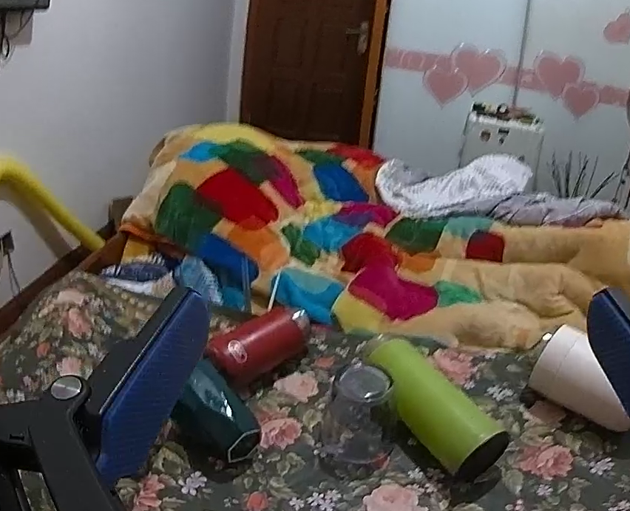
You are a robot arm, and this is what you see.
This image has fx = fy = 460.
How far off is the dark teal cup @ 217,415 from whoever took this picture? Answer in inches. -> 15.3 inches
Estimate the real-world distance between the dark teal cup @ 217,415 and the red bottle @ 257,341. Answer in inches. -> 4.6 inches
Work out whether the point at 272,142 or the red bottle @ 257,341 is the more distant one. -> the point at 272,142
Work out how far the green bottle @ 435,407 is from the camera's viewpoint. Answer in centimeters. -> 40.1 centimeters
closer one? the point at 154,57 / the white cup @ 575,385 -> the white cup @ 575,385
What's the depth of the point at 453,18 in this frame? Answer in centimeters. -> 194.8 centimeters
